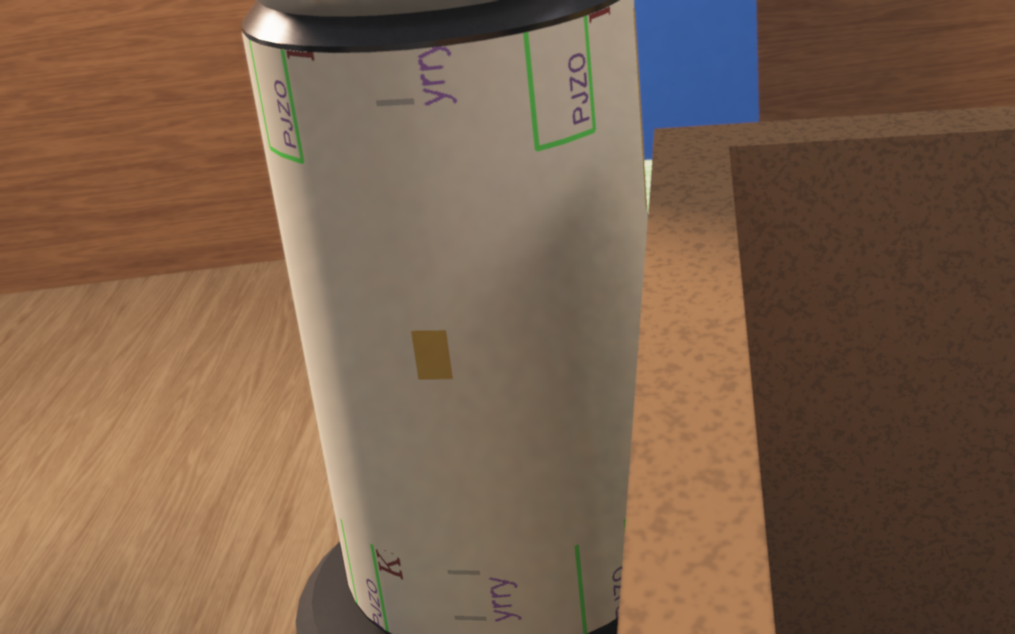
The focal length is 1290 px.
<question>Can you tell if point (289, 340) is more than 1.3 m away from the camera?</question>
<answer>yes</answer>
<question>please estimate depth for point (958, 414)
[meters] No need to be exact. Tell me briefly.</question>
<answer>I'd estimate 0.2 m.</answer>
<question>Find the distance between point (111, 211) and the camera. [meters] No need to be exact. Tell me briefly.</question>
<answer>Estimated at 2.6 m.</answer>
<question>Checking: how far is point (97, 17) from my camera right now? [meters] No need to be exact. Tell me briefly.</question>
<answer>Around 2.5 m.</answer>
